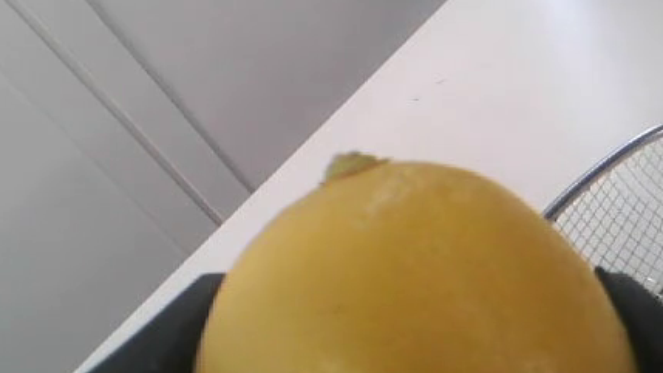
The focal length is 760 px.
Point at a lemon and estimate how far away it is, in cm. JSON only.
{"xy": [414, 358], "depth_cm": 7.9}
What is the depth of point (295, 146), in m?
1.158
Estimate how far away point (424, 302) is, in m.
0.083
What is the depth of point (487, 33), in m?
0.639
